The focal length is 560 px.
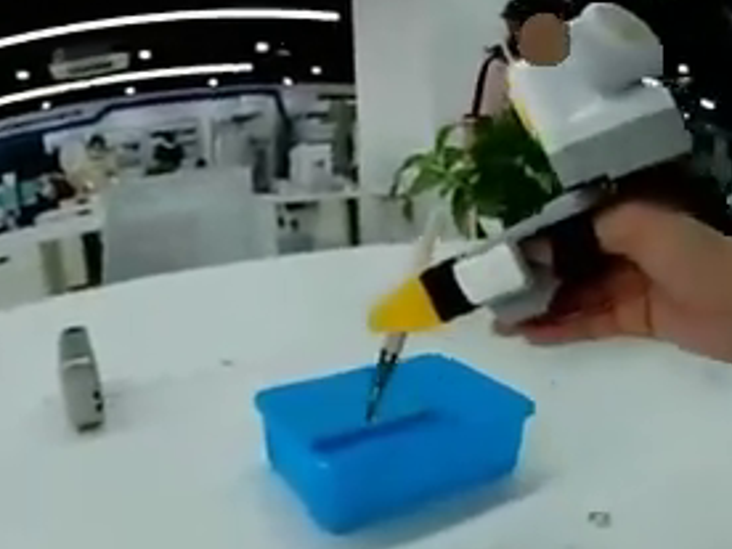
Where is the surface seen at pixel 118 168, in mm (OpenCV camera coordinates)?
(-2138, -1055, 4628)

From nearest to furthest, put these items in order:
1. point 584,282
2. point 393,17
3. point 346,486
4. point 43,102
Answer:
point 584,282 → point 346,486 → point 393,17 → point 43,102

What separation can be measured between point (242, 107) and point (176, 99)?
599 mm

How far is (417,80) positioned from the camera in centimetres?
311.6

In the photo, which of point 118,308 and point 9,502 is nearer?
point 9,502

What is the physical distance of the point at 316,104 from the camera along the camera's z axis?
5033 mm

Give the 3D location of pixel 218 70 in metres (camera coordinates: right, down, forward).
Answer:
(-1.256, -1.935, 4.793)

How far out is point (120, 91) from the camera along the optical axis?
4574 mm

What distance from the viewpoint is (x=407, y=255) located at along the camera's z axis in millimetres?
1183

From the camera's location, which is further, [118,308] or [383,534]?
[118,308]

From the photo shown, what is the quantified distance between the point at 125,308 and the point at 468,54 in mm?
2633

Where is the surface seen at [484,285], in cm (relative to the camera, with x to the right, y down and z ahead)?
(5.2, 0.3, 24.7)

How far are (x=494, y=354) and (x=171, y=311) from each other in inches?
18.87

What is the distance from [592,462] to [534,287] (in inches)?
8.68

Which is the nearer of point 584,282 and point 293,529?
point 584,282

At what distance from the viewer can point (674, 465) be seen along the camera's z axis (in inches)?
15.20

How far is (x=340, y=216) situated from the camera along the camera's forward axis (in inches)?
141.61

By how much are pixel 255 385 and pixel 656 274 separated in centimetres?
40.7

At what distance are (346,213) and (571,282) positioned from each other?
132.42 inches

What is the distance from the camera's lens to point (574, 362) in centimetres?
60.2

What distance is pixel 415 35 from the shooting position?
3.065 metres

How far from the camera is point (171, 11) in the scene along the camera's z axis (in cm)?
395.4

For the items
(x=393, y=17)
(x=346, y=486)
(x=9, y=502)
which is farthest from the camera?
(x=393, y=17)
